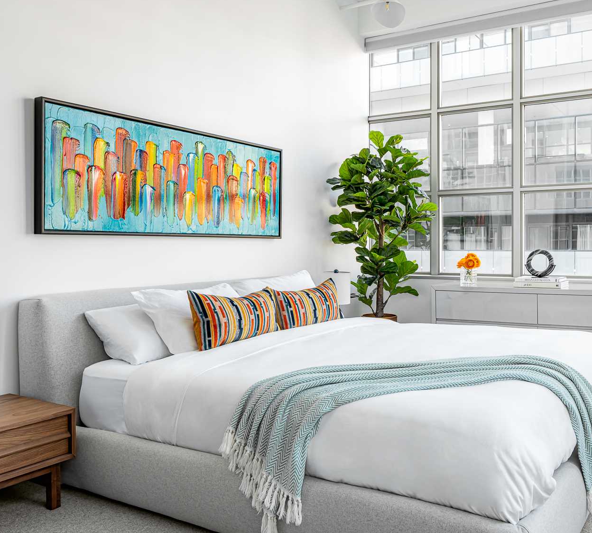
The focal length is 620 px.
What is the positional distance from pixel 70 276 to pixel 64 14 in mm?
1308

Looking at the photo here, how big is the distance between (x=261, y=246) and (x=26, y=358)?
6.18 ft

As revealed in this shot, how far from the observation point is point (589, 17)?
4.67 m

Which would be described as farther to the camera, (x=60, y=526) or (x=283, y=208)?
(x=283, y=208)

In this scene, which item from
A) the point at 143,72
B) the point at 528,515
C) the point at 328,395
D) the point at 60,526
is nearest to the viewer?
the point at 528,515

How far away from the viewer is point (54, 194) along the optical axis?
3.07 m

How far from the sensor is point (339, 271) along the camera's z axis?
478cm

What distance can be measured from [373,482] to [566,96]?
3988 mm

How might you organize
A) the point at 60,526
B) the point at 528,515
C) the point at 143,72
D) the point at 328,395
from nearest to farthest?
the point at 528,515, the point at 328,395, the point at 60,526, the point at 143,72

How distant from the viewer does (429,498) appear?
1856 mm

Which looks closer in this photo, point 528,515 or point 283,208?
point 528,515

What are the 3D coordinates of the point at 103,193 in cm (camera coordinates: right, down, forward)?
(-99, -38, 330)

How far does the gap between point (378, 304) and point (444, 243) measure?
2.98ft

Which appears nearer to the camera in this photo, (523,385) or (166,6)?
(523,385)

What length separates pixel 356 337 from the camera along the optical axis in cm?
332

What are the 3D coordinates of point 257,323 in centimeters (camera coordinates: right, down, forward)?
(-20, 30, 332)

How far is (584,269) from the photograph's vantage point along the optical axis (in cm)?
476

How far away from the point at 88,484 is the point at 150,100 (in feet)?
6.77

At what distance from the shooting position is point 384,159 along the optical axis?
18.4 feet

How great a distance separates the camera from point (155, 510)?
257cm

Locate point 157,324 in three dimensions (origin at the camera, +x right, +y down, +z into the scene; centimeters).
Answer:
(-67, 28, 311)

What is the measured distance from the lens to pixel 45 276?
10.2 ft

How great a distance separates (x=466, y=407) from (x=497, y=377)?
378mm
